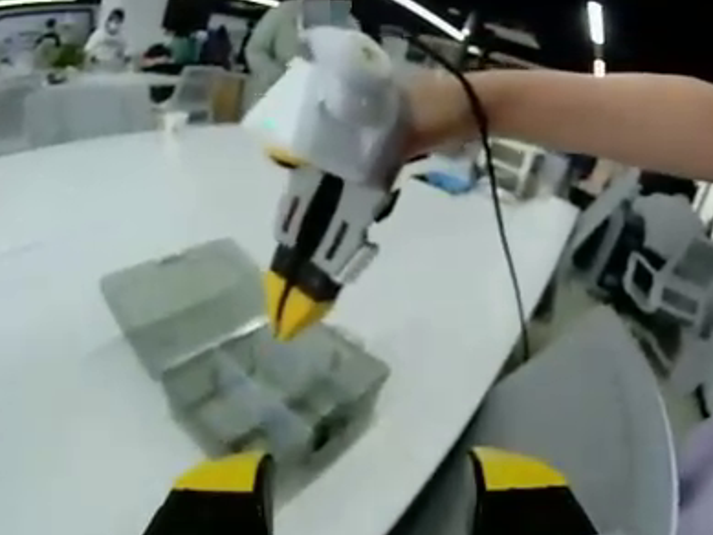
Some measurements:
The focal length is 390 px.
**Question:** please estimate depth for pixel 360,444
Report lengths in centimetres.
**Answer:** 31.4 centimetres

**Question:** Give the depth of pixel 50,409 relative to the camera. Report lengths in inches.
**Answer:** 9.6 inches

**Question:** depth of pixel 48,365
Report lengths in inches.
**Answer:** 11.1 inches

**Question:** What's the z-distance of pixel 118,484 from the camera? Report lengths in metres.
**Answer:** 0.216 metres

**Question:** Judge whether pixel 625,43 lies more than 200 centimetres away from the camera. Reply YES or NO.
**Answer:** YES

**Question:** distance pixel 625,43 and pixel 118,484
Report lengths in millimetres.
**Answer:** 5325 millimetres

